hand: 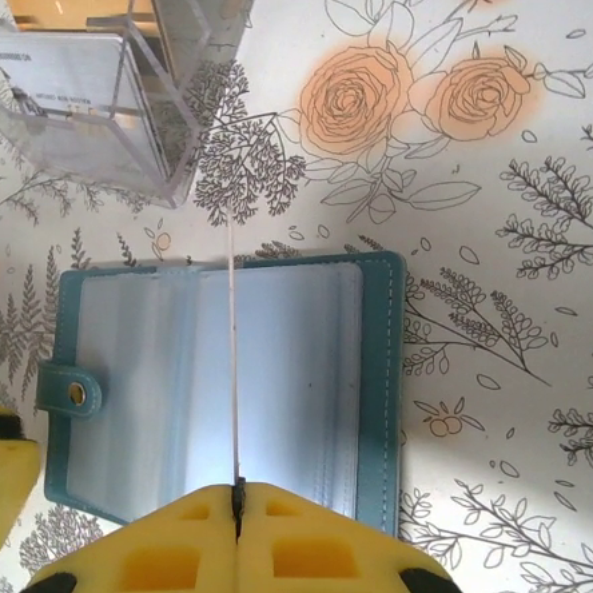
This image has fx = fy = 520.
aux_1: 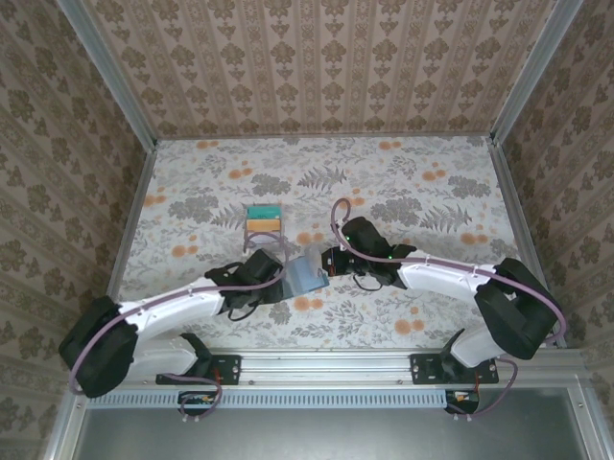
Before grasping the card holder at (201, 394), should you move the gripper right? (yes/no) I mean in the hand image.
no
